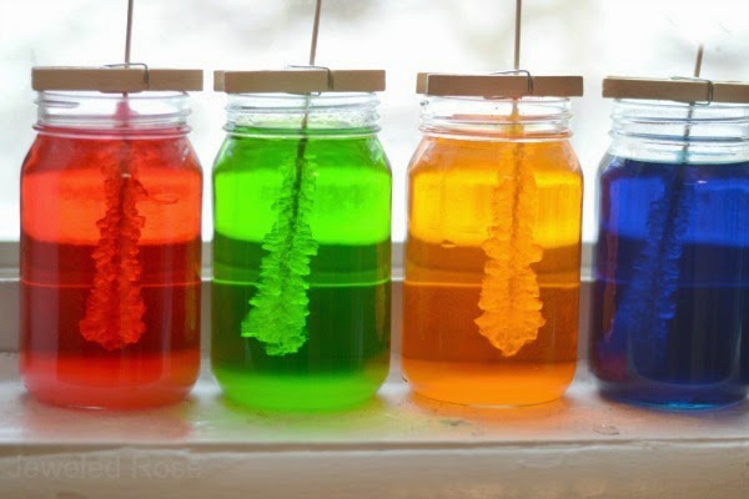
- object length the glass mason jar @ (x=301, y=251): 0.160 meters
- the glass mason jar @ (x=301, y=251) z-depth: 0.930 meters
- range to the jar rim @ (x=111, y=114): 0.941 meters
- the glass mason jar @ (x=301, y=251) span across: 0.089 meters
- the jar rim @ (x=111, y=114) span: 0.077 meters
